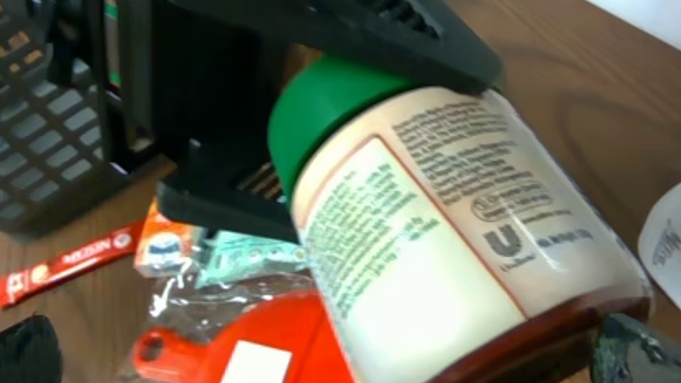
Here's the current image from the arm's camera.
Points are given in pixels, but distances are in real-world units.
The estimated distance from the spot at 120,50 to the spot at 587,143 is 36.8 cm.
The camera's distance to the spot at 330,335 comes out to 36.1 cm.
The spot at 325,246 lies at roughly 12.4 cm from the camera.
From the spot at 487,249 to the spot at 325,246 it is 3.7 cm.
